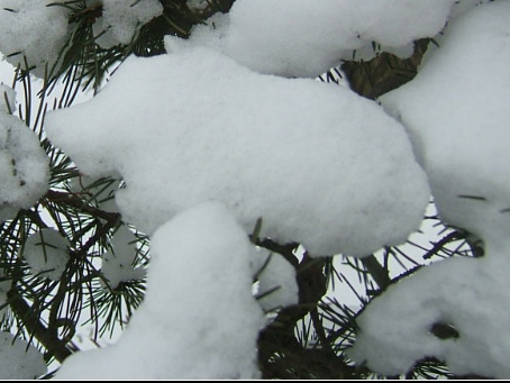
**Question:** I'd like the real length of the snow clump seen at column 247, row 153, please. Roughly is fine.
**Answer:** Probably 0.34 m.

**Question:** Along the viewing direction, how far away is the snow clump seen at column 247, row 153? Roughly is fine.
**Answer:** That's 0.60 m.

